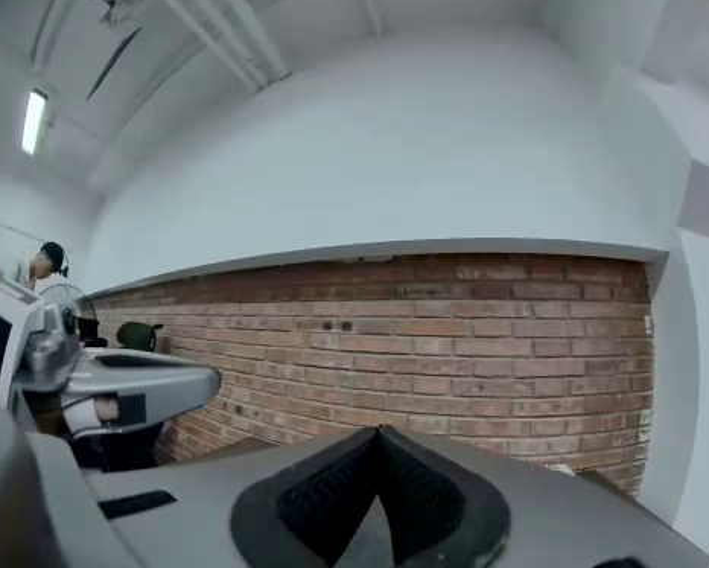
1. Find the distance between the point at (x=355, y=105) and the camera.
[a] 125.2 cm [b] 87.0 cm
[b]
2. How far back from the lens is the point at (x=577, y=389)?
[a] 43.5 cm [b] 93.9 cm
[a]
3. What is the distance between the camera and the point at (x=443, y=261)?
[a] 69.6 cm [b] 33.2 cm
[a]
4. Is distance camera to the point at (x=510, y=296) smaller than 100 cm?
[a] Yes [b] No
[a]
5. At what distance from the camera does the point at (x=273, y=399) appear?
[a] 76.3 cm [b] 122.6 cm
[a]
